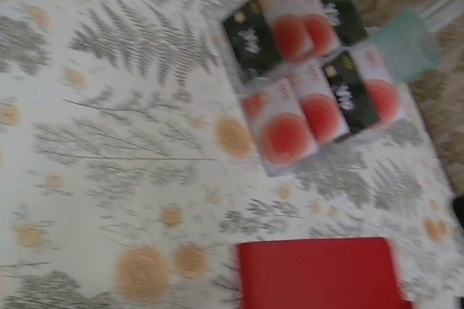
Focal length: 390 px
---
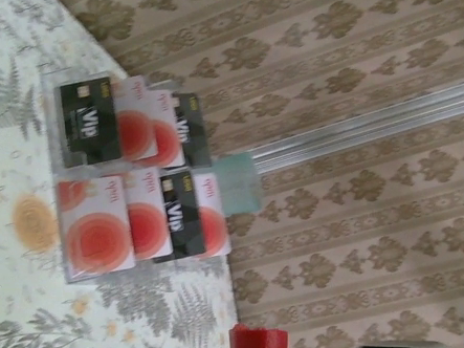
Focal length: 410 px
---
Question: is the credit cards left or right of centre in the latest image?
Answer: Left.

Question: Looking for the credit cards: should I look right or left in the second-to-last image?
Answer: Right.

